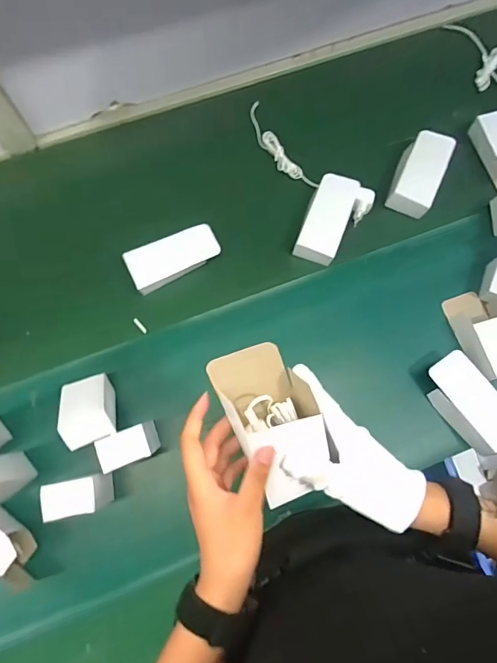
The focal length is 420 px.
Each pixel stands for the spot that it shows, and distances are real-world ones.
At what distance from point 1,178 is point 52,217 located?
96 millimetres

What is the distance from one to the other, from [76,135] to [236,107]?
0.977 ft

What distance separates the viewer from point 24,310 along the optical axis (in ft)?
2.41

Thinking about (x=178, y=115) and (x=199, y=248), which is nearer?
(x=199, y=248)

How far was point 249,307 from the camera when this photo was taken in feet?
2.52

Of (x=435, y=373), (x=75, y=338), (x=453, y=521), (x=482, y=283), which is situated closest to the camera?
(x=453, y=521)

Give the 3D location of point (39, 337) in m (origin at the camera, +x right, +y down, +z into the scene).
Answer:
(-0.368, 0.011, 0.741)

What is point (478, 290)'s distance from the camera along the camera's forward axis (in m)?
0.72

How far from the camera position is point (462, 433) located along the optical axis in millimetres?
625

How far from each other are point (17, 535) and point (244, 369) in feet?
1.56

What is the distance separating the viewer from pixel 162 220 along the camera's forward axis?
2.706 feet

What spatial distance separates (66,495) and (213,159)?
24.29 inches

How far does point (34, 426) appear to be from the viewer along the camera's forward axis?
0.64 metres

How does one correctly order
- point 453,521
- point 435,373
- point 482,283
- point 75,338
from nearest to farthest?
point 453,521
point 435,373
point 482,283
point 75,338

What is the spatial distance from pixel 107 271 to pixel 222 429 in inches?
21.08

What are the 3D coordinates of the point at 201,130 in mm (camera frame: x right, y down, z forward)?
(-89, -376, 789)

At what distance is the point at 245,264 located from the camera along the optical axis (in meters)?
0.80

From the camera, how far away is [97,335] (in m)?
0.80

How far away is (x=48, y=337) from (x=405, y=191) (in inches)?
26.23

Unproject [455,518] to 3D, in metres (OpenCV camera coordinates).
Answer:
(0.168, 0.151, 0.340)

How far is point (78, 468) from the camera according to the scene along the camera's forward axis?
617mm

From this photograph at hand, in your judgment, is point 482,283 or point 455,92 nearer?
point 482,283

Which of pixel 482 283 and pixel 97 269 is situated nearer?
pixel 482 283
